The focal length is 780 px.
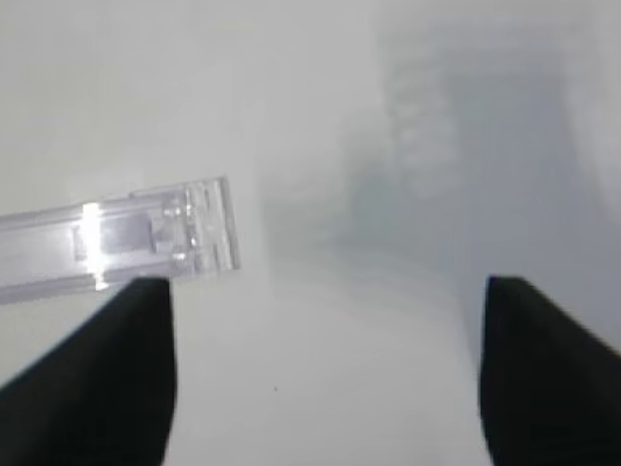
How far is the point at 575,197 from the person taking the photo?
317mm

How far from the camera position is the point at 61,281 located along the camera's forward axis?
0.31m

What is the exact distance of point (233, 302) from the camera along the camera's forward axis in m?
0.32

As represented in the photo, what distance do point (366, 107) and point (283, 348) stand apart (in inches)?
4.04

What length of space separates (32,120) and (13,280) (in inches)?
2.48

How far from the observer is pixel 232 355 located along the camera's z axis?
0.32 meters

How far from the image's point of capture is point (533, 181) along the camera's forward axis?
0.32 m

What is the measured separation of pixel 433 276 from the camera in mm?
318

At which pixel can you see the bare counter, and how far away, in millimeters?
(454, 2), 306 millimeters

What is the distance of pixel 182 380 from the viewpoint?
318 mm

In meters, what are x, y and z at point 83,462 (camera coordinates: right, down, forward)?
(-0.023, 0.023, 0.083)

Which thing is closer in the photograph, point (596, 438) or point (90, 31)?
point (596, 438)

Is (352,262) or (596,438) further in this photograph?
(352,262)

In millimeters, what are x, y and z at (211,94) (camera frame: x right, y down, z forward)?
(-39, -55, 307)

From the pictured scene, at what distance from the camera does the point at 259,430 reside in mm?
321

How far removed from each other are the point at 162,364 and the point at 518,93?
0.24 m

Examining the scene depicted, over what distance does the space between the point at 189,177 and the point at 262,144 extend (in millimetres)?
32
